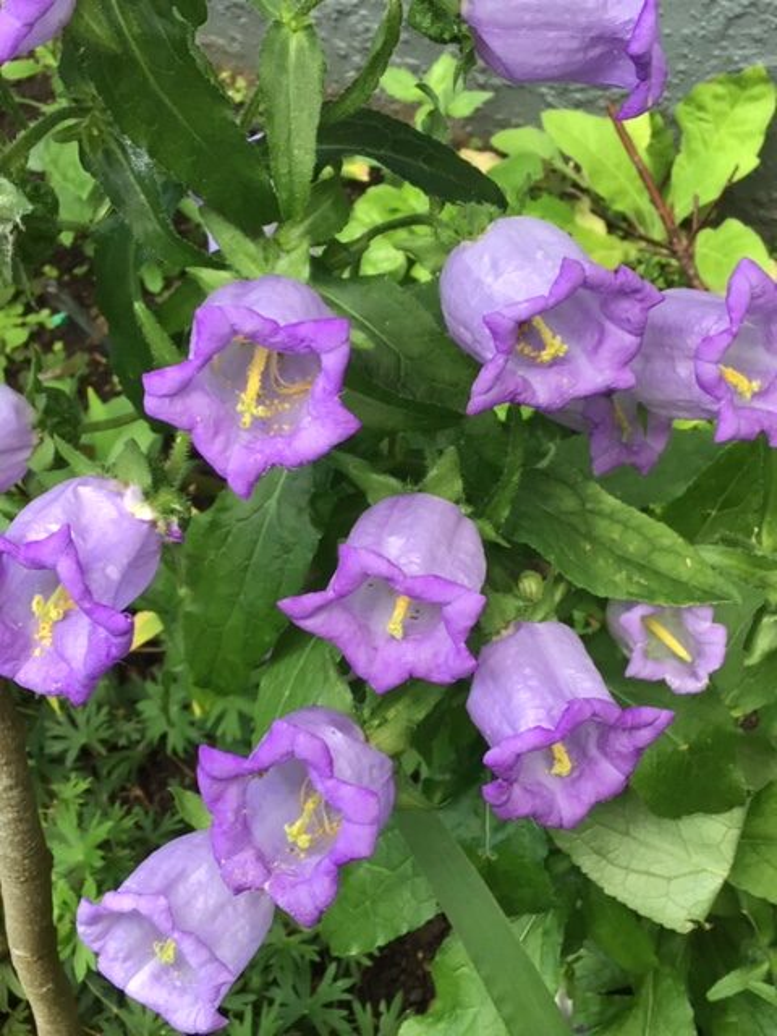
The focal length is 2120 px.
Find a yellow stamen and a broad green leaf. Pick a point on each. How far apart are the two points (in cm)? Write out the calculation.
Yellow stamen: at (49, 615), depth ~ 44.9 cm
Broad green leaf: at (607, 543), depth ~ 48.4 cm
Difference in the image plane ~ 12.3 cm
Depth difference = 48.4 - 44.9 = 3.5 cm
Total distance = sqrt(difference in the image plane**2 + depth difference**2) = sqrt(12.3**2 + 3.5**2) = 12.8 cm
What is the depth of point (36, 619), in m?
0.450
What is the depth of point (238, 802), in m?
0.447
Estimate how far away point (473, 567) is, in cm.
44.4
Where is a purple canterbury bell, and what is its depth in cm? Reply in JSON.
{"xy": [258, 381], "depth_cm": 43.3}
